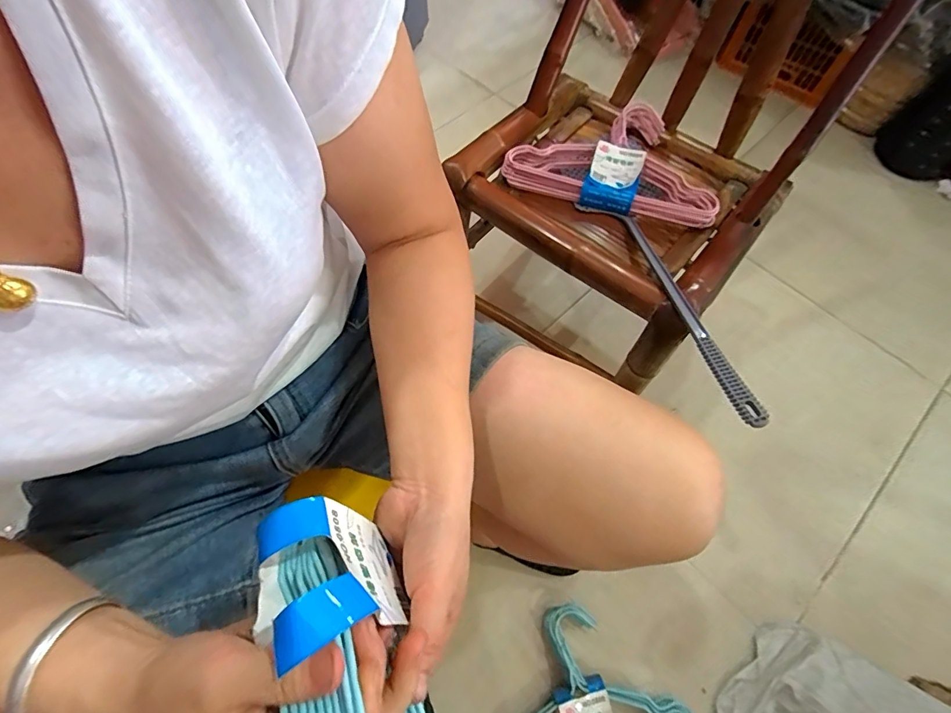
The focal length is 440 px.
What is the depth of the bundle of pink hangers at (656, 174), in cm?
63.6
